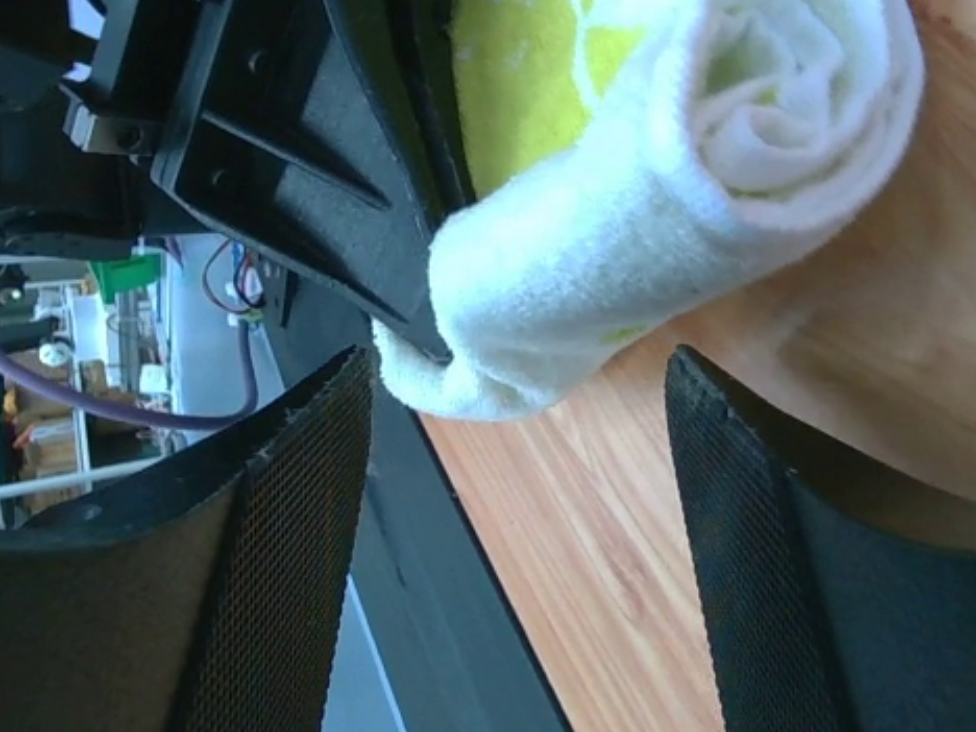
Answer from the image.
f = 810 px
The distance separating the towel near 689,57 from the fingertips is 69 mm.
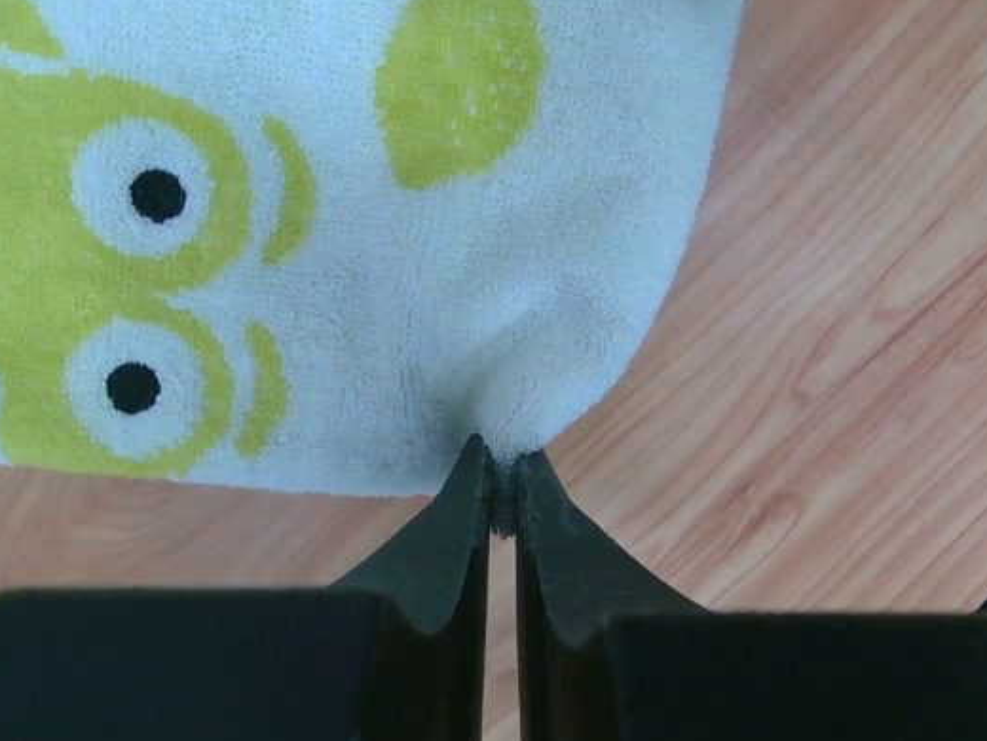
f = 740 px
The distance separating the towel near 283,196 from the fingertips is 66 mm.
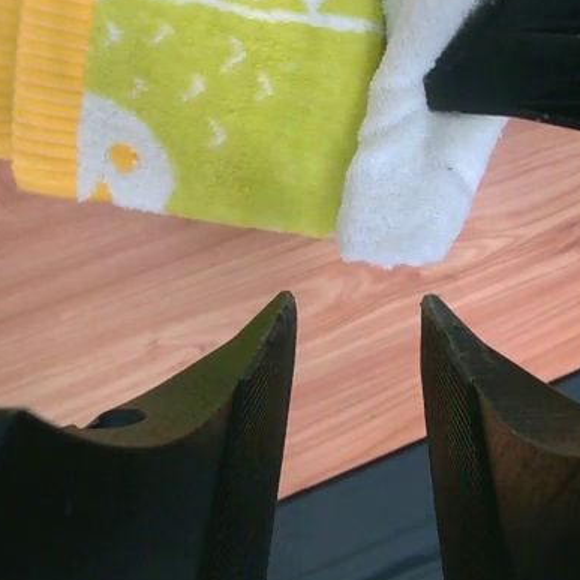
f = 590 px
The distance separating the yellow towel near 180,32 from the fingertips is 102 mm.
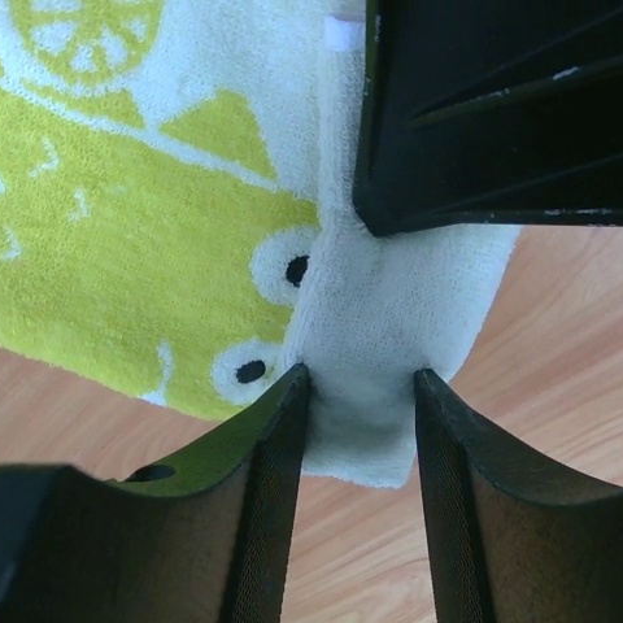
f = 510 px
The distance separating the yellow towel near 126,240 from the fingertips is 76 mm.
